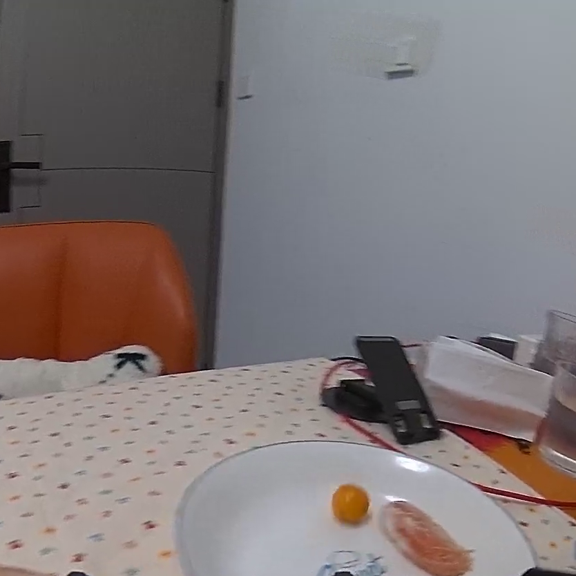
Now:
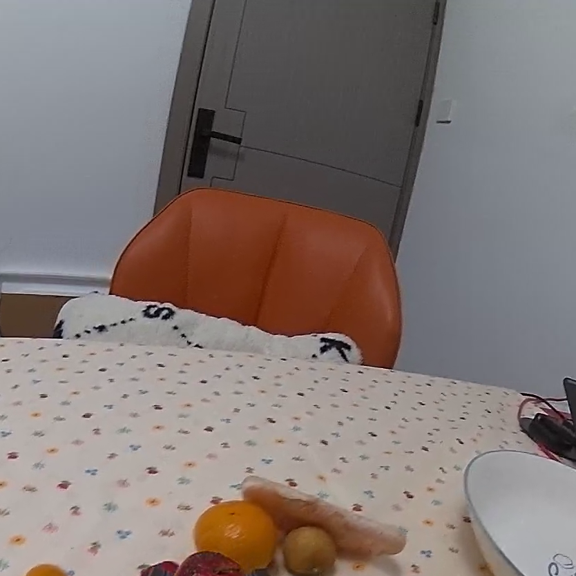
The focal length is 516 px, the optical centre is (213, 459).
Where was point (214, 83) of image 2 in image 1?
[6, 114]
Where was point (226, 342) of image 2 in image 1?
[22, 384]
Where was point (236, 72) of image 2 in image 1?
[27, 96]
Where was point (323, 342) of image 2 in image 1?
[118, 358]
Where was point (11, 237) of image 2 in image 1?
out of view
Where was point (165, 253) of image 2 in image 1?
out of view
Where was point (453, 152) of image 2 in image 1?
[258, 125]
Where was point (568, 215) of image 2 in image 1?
[379, 160]
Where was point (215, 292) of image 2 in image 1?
[10, 333]
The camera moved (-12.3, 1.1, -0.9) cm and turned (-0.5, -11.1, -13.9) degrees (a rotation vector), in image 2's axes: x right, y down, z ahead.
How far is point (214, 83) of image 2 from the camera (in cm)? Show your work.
Match in image 1: (6, 114)
Lens distortion: too large to triangulate
Depth ~ 130.9 cm
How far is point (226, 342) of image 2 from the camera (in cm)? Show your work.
Match in image 1: (22, 384)
Lens distortion: too large to triangulate
Depth ~ 76.3 cm
